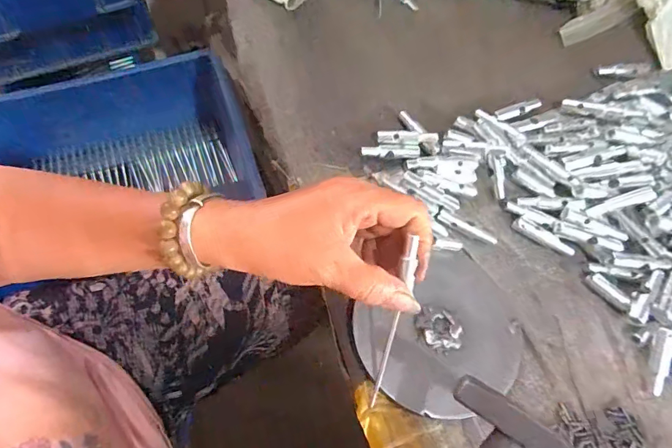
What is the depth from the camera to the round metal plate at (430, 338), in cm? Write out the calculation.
Opposite edges: (370, 378), (502, 292)
Physical span parallel to the image plane ~ 11.8 cm
Apparent span = sqrt((502 - 370)**2 + (378 - 292)**2) = 158 px
Focal length ~ 430 px
Depth = focal length * physical span / apparent span = 430 * 11.8 / 158 = 32.1 cm
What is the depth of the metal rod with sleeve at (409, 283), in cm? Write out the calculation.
Opposite edges: (412, 235), (373, 407)
Physical span parallel to the image plane ~ 11.9 cm
Apparent span = sqrt((412 - 373)**2 + (407 - 235)**2) = 176 px
Depth = focal length * physical span / apparent span = 430 * 11.9 / 176 = 29.1 cm
